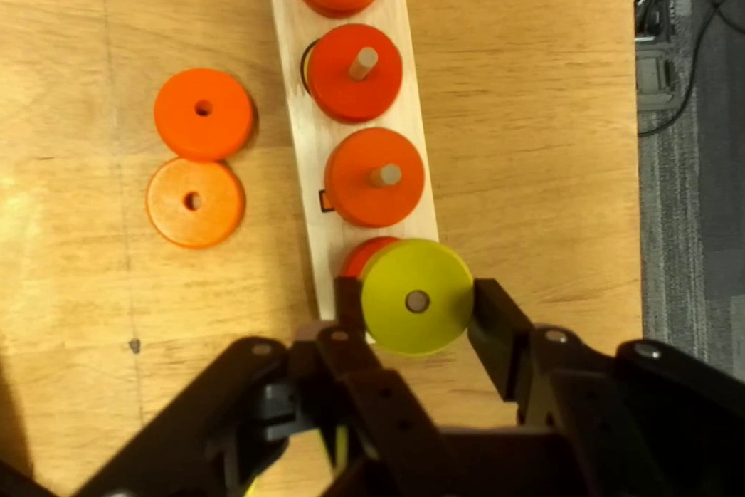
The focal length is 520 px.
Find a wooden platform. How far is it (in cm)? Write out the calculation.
Location: (319, 132)
Endpoints: (294, 152), (423, 133)
Size in the image = √((423 − 294)² + (152 − 133)²) = 130 px
Actual size ≈ 5.2 cm
Depth = focal length × actual size ÷ size in the image = 520 × 5.2 ÷ 130 = 20.8 cm
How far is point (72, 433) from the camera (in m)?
0.21
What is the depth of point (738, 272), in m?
1.26
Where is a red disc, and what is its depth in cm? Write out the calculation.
Location: (353, 100)
Endpoints: (354, 24), (354, 122)
Size in the image = 122 − 24 = 98 px
Actual size ≈ 3.6 cm
Depth = focal length × actual size ÷ size in the image = 520 × 3.6 ÷ 98 = 19.1 cm
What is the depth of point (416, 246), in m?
0.17
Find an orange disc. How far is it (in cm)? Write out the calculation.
Location: (202, 107)
Endpoints: (154, 114), (252, 114)
Size in the image = 252 − 154 = 98 px
Actual size ≈ 3.7 cm
Depth = focal length × actual size ÷ size in the image = 520 × 3.7 ÷ 98 = 19.6 cm
